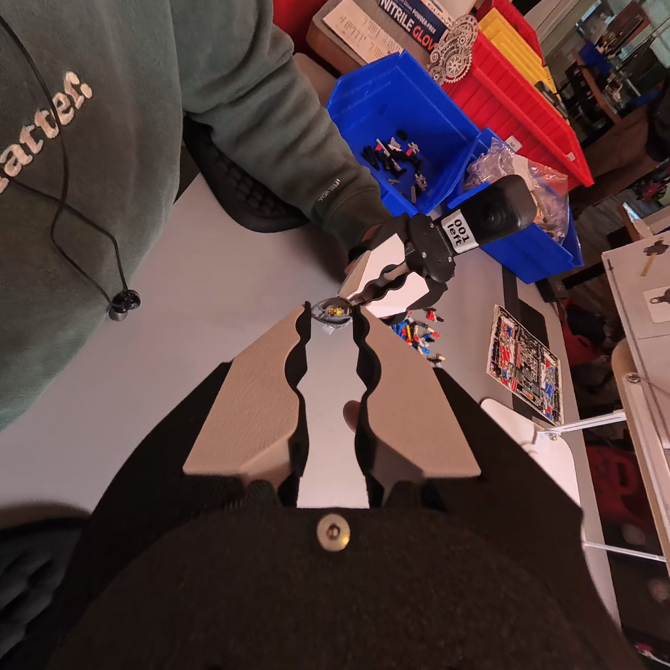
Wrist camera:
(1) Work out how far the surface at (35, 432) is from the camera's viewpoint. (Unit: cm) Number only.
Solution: 19.8
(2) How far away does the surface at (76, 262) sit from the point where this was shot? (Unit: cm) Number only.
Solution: 17.5
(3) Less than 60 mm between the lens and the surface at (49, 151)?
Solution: no
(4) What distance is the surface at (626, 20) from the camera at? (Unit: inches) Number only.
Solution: 170.5
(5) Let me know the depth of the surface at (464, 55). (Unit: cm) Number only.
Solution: 53.0
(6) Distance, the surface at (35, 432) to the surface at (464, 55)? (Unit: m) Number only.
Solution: 0.820
